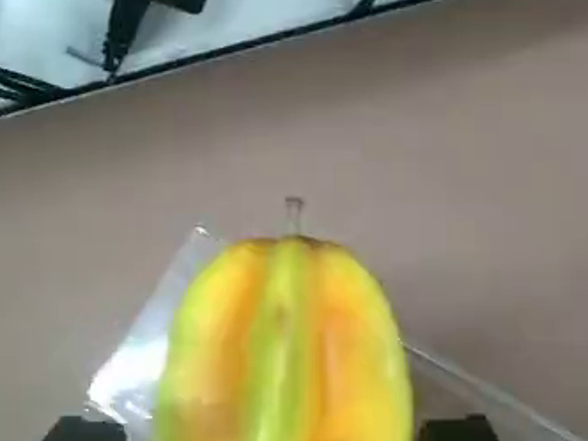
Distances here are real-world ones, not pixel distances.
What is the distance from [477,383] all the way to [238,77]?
22.5cm

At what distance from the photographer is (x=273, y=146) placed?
40.4 centimetres

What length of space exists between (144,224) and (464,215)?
7.29 inches

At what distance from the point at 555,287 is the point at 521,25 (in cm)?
15.7

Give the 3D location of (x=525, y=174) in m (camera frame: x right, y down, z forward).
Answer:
(0.134, -0.027, 0.391)

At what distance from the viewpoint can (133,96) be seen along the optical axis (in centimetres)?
41.5

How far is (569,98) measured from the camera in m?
0.396

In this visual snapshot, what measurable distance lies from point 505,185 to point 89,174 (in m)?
0.243

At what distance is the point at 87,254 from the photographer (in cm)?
40.2

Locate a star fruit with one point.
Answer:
(282, 415)

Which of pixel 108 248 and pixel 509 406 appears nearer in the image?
pixel 509 406

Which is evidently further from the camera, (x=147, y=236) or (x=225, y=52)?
(x=225, y=52)

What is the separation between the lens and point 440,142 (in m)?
0.397

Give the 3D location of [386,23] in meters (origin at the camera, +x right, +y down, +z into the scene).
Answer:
(0.056, -0.119, 0.411)

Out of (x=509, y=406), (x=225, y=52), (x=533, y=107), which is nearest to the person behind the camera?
(x=509, y=406)

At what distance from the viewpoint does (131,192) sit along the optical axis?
0.406 m

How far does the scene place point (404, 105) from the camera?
402 mm

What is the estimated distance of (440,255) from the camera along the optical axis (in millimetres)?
387
